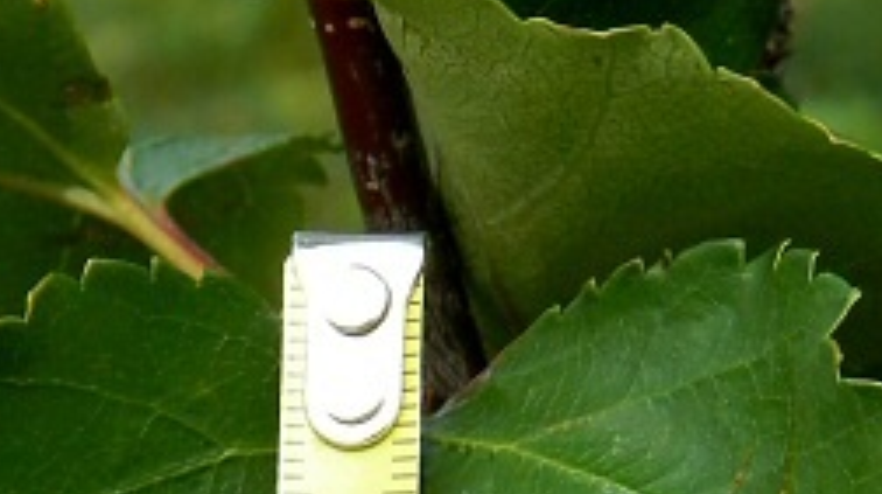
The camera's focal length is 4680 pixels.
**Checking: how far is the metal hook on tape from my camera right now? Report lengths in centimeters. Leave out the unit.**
26.4

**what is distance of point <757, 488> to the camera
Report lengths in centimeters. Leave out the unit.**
24.4

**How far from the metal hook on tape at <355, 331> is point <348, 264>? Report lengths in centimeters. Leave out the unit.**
0.5

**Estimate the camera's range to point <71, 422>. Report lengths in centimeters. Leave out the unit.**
25.4

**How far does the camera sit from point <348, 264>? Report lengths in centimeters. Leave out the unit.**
26.6

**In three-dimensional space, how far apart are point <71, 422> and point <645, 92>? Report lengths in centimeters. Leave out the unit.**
3.6

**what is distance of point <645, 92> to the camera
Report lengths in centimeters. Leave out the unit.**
24.3

